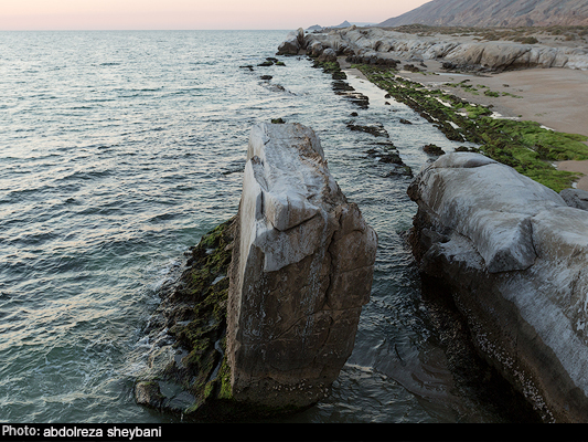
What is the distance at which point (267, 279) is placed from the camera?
451 cm

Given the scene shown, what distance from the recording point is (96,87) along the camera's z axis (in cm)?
3248

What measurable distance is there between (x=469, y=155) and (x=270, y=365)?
6031 millimetres

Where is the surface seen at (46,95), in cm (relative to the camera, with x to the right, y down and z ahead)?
(-1648, -835, 2839)

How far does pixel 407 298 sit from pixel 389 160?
849cm

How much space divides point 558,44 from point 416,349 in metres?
45.6

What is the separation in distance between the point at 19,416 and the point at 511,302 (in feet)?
21.4

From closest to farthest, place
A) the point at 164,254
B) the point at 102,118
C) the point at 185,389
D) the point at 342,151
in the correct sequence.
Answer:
the point at 185,389
the point at 164,254
the point at 342,151
the point at 102,118

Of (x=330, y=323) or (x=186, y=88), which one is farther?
(x=186, y=88)

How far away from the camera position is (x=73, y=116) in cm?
2246

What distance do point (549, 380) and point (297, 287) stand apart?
3125mm

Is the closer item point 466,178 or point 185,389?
point 185,389

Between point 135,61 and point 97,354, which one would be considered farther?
point 135,61

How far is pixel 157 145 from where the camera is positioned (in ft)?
58.1

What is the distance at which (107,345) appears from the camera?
6.77m

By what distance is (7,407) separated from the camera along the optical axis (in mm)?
5534

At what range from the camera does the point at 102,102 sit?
87.3 feet

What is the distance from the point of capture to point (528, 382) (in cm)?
529

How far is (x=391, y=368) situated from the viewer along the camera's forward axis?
6.14 meters

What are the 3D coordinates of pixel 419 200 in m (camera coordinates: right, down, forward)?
(2.63, -0.43, 9.14)

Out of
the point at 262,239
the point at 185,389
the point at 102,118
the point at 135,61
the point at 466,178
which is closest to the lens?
the point at 262,239

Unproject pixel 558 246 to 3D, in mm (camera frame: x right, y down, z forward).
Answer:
(3405, 333, 5661)

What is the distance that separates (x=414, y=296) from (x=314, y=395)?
318cm
